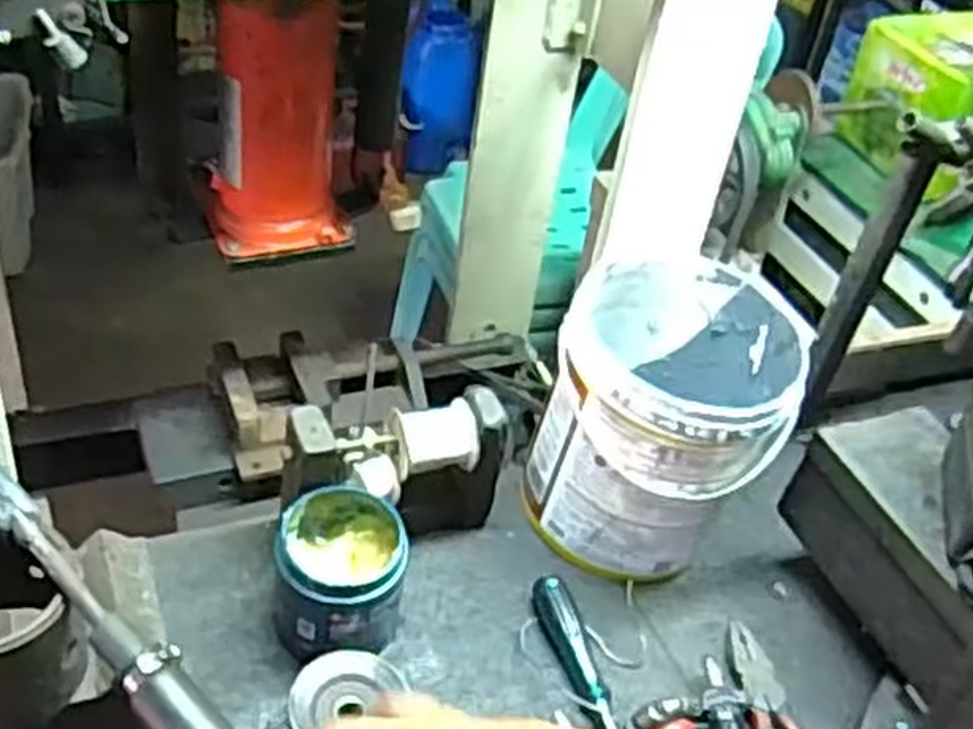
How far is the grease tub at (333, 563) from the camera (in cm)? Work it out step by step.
Endpoints: (338, 484), (338, 650)
True size ≈ 12.0 cm
Size in the image = 650 − 484 = 166 px
Focal length ≈ 1080 px
Distance = focal length × true size ÷ size in the image = 1080 × 12.0 ÷ 166 = 78.1 cm
